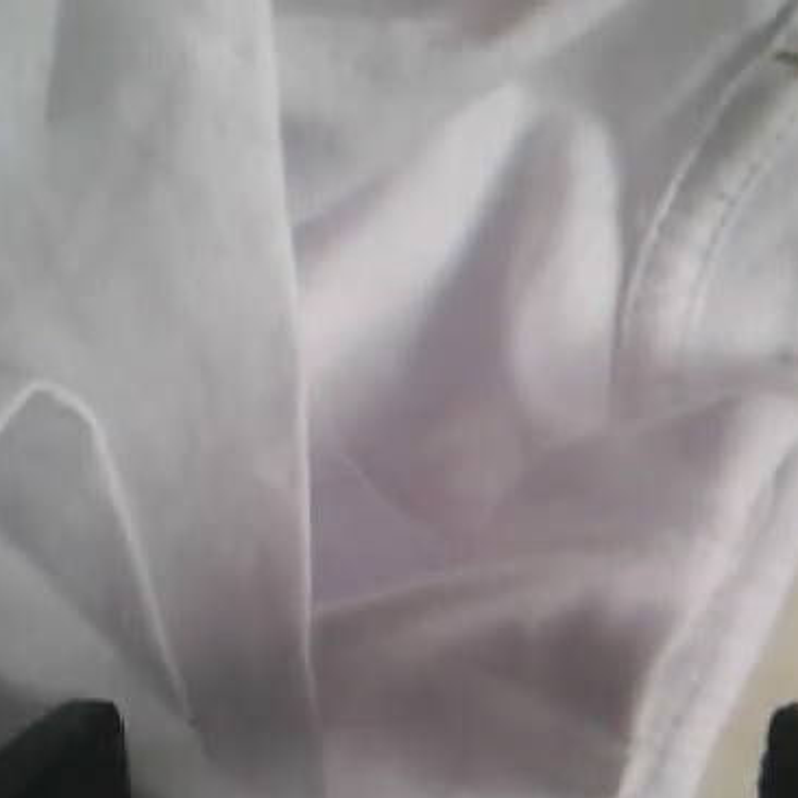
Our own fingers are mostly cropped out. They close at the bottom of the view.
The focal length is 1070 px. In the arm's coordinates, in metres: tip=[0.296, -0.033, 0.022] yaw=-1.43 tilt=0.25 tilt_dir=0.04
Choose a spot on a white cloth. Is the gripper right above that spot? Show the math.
White cloth: at (491, 288)
Where the gripper would land: (431, 715)
Offset right in the picture ~ 0.007 m
Offset up in the picture ~ 0.055 m
Picture right, in the arm's axes = (cos(yaw), sin(yaw)) = (cos(-1.43), sin(-1.43)) = (0.140, -0.990)
Picture up, in the arm's axes = (-sin(yaw), cos(yaw)) = (0.990, 0.140)
Move = offset right * picture right + offset up * picture up = 0.007 * (0.140, -0.990) + 0.055 * (0.990, 0.140) = (0.055, 0.001) m
Target = tip + move = (0.296, -0.033) + (0.055, 0.001) = (0.351, -0.032) m
Length of the move = sqrt(0.055**2 + 0.001**2) = 0.055 m
Lined up (within 0.02 m)? 0.055 >= 0.02, so no
